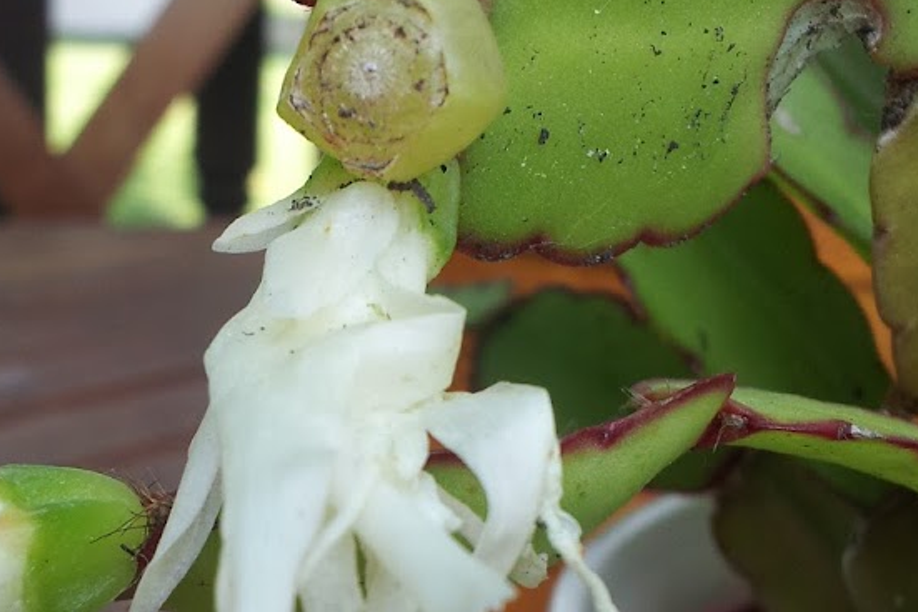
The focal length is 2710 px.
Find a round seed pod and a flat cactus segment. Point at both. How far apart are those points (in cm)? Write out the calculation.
Round seed pod: pixel (394, 74), depth ≈ 20.6 cm
Flat cactus segment: pixel (678, 15), depth ≈ 23.0 cm
Offset in the image plane ≈ 2.7 cm
Depth offset = 23.0 − 20.6 = 2.4 cm
Straight-line distance = √(offset in the image plane² + depth offset²) = √(2.7² + 2.4²) = 3.6 cm
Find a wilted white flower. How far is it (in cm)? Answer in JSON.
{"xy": [355, 491], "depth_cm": 19.4}
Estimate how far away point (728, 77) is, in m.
0.233
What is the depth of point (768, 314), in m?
0.296
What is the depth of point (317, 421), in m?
0.196
